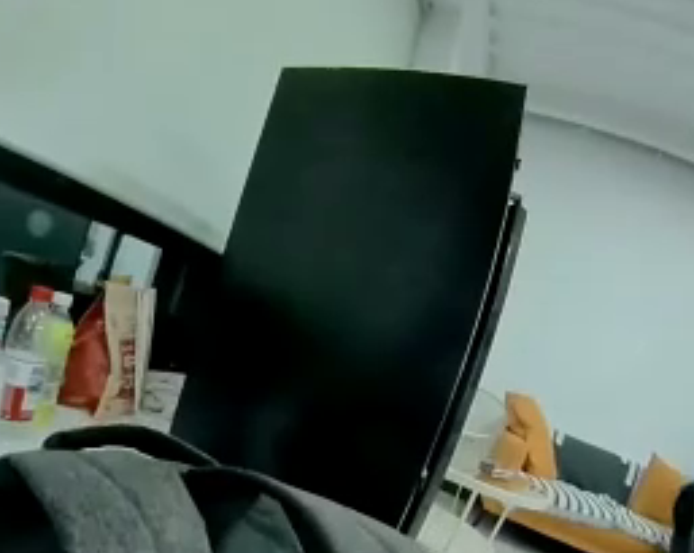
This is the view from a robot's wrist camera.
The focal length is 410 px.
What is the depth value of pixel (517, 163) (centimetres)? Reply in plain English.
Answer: Pixel (517, 163) is at a depth of 51.7 cm.
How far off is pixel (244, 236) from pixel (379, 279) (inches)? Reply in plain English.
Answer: Straight-line distance, pixel (379, 279) to pixel (244, 236): 7.7 in.
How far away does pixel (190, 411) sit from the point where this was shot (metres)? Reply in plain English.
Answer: The z-distance from the camera to pixel (190, 411) is 0.522 m.
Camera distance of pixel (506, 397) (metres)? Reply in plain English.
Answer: From the lens, pixel (506, 397) is about 2.343 m away.
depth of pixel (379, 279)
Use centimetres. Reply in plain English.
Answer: From the viewpoint of this photo, pixel (379, 279) is 51.3 cm away.
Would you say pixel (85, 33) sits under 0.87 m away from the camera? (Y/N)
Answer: Y
